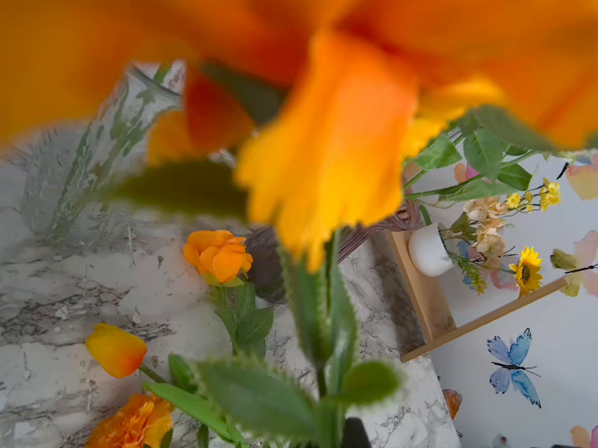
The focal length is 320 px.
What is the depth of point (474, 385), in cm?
73.0
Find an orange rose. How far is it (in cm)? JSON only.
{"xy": [217, 254], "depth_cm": 32.9}
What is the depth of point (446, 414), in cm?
65.9
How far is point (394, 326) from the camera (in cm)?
63.9
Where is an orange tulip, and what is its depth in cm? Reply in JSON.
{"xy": [117, 348], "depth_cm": 24.7}
